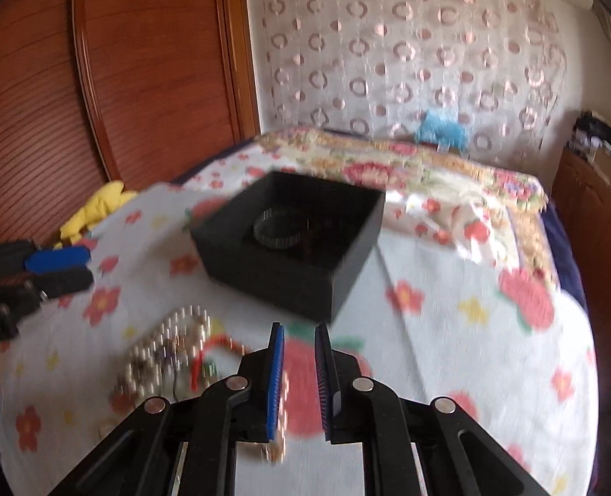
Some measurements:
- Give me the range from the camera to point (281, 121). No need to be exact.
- It's 211 cm away.
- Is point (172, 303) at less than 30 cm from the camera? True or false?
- True.
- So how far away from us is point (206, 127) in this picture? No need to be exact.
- I'd estimate 107 cm.
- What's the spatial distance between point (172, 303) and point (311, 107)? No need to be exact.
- Close to 210 cm.
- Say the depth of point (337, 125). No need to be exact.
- Roughly 195 cm.
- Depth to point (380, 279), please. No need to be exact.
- It's 23 cm away.
